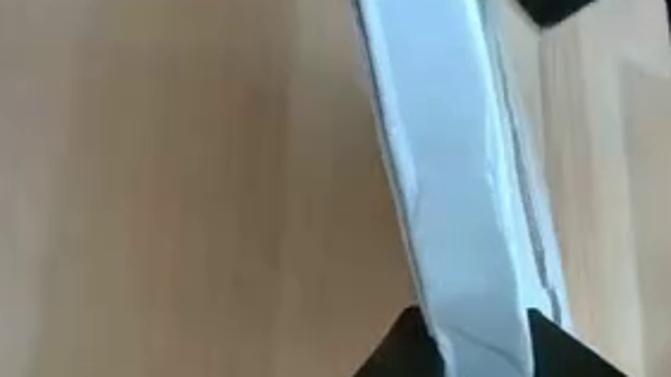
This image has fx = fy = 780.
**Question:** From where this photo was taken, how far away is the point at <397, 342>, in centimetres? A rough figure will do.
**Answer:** I'd estimate 9 cm.

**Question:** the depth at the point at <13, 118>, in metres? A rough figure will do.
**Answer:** 0.13 m or so.

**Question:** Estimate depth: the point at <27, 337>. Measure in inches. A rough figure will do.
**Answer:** The point at <27, 337> sits about 5 in away.

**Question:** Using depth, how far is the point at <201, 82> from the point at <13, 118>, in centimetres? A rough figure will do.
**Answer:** About 4 cm apart.

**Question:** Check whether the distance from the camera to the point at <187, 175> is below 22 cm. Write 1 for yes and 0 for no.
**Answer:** 1

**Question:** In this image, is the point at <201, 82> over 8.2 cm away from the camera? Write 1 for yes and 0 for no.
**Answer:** 1

